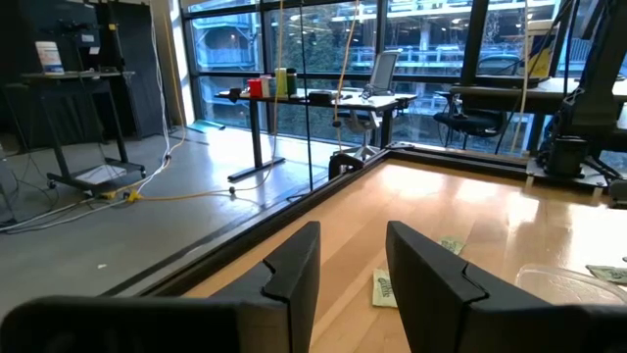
the surface at <444, 40> further from lens than the surface at <234, 91>
(Y/N)
Y

I want to know how far the surface at <612, 199> is from the camera. Use m.
0.55

Distance from camera: which is greater, the surface at <225, 131> or the surface at <433, 48>?
surface at <225, 131>

What's the camera's distance to the surface at <179, 289> (m)?
0.35

Check: the surface at <436, 115> nearer than 1 m to camera? (Y/N)
N

how far is it the surface at <179, 289> to the surface at <433, 48>
Use m.
2.70

Judging from the image, how far is the surface at <234, 91> from the surface at <436, 115> (m)?
1.55

